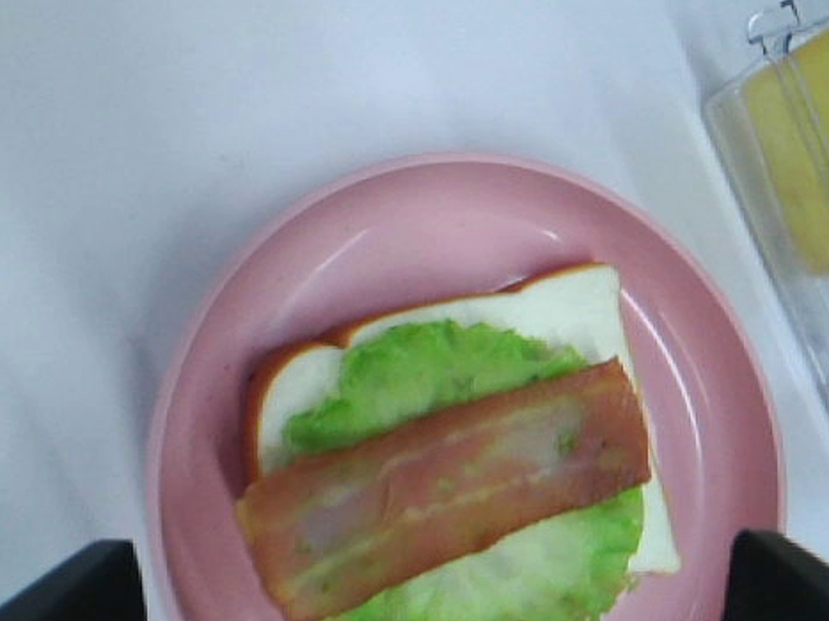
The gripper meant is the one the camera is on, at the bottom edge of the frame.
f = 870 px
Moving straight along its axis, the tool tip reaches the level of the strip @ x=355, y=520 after 11.2cm.
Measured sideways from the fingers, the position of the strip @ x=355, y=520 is 2.0cm left.
